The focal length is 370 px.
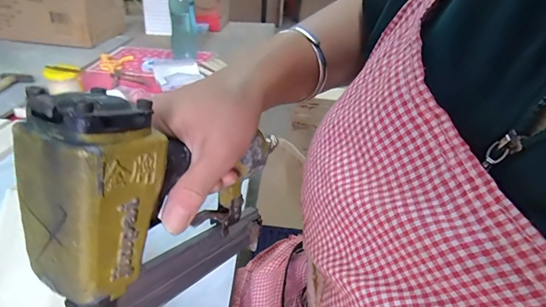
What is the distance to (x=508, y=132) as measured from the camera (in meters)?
0.15

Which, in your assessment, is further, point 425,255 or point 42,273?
point 42,273

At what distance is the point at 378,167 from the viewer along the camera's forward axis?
184mm

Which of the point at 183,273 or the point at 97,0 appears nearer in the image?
the point at 183,273

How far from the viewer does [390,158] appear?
180 millimetres

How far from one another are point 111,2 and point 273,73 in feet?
4.27

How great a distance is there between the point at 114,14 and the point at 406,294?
1484mm

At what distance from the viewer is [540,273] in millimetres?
120

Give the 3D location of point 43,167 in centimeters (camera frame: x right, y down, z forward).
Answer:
(-10.4, 0.7, 15.9)

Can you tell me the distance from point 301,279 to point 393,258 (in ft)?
0.72

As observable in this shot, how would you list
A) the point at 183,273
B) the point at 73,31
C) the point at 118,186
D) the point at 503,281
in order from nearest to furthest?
1. the point at 503,281
2. the point at 118,186
3. the point at 183,273
4. the point at 73,31

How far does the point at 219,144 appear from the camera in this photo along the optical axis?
0.770ft

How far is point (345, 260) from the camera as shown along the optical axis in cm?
18.9

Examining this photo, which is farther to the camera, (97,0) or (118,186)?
(97,0)

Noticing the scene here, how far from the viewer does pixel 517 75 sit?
15.0 cm

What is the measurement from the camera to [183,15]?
1100 millimetres

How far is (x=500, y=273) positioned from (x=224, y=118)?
16.9cm

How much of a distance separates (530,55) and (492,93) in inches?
0.67

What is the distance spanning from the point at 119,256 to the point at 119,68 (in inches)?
38.31

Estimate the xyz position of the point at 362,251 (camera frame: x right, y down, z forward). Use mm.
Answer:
(43, 47, 179)

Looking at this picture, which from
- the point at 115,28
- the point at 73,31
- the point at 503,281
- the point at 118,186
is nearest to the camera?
the point at 503,281

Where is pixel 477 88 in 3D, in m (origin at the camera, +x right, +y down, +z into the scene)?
(0.084, -0.026, 0.161)

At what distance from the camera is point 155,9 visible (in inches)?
56.49
